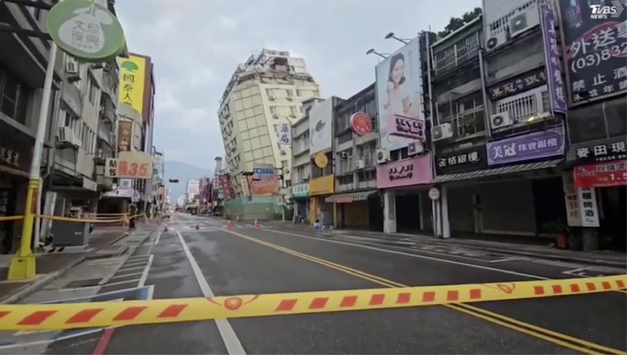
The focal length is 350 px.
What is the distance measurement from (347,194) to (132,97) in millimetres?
41878

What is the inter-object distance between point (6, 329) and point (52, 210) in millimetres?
14215

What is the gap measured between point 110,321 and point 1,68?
11.4 meters

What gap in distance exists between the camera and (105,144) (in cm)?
3070

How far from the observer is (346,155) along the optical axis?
32.0 meters

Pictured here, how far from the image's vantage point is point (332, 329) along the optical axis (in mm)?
4879

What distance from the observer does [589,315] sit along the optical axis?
5301 mm

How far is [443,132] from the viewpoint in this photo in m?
19.9

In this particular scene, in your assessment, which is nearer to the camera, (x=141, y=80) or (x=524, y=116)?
(x=524, y=116)

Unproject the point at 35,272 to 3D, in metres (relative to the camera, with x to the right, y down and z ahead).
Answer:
(-7.21, 2.46, 9.11)

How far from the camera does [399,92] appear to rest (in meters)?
23.9

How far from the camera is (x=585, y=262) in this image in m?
11.0

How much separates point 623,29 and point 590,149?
14.2ft

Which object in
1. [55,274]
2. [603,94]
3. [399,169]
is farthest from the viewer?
[399,169]

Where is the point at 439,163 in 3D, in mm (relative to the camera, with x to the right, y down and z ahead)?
(7437, -848, 20688)

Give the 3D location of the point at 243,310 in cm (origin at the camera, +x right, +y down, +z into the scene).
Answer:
(-75, 142, 374)

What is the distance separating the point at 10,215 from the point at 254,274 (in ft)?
35.0

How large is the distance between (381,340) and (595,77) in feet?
46.9

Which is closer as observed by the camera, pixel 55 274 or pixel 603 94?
pixel 55 274

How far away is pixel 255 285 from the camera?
25.5ft

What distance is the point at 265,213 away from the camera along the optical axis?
63562 millimetres

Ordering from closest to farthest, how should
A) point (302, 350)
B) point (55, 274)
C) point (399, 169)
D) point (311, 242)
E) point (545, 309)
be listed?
point (302, 350) → point (545, 309) → point (55, 274) → point (311, 242) → point (399, 169)
